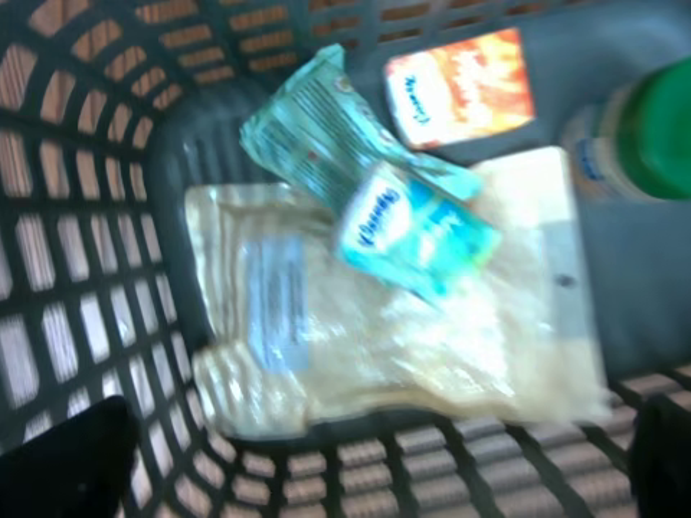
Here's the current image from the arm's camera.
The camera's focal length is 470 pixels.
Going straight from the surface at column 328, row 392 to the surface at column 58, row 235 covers 16 centimeters.
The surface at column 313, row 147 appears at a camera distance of 26 centimeters.
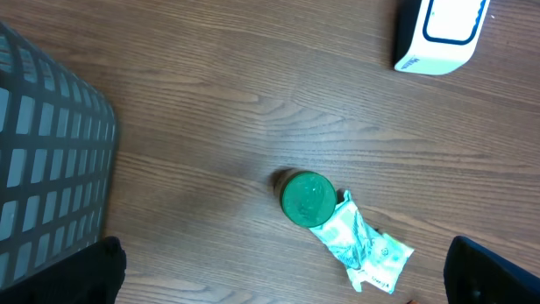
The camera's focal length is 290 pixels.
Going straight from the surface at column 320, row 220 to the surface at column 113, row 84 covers 34 centimeters.
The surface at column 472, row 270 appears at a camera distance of 8 centimeters.
